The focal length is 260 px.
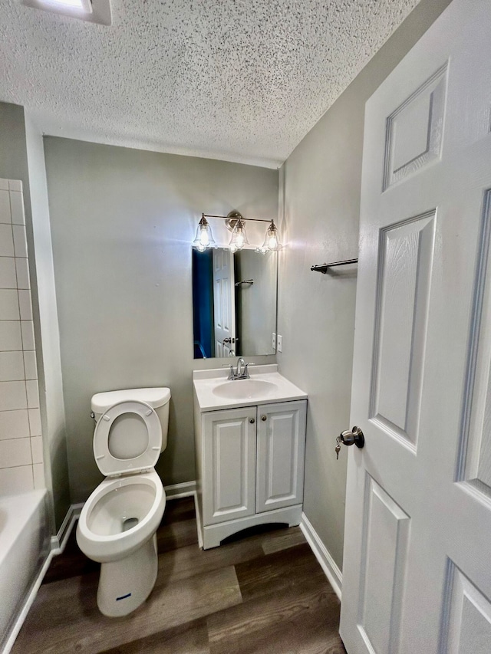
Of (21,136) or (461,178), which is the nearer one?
(461,178)

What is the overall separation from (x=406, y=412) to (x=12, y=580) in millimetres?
1679

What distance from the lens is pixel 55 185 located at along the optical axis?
4.99 ft

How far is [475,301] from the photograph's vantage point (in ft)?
1.66

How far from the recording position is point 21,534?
119 centimetres

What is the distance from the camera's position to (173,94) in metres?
1.20

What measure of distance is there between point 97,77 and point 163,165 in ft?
1.85

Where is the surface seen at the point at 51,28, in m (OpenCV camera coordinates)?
(-0.67, -1.03, 0.90)

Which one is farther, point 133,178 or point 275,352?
point 275,352

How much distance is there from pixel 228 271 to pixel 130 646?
74.5 inches

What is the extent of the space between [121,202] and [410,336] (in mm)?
1725

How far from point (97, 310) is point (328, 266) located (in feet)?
4.58

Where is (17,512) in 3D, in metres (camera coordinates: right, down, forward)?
(-1.12, 0.91, 1.28)

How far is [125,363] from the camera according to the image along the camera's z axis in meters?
1.71

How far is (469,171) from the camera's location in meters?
0.51

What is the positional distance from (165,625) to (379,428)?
4.22ft

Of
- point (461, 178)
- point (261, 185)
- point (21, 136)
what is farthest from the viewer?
point (261, 185)

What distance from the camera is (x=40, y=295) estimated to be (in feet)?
4.47

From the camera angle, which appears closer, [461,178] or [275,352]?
[461,178]

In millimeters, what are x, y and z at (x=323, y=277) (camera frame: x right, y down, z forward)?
(403, -254, 1352)

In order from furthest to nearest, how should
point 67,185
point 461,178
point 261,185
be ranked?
point 261,185 > point 67,185 > point 461,178

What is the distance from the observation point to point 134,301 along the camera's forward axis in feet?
5.55

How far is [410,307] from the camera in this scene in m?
0.66
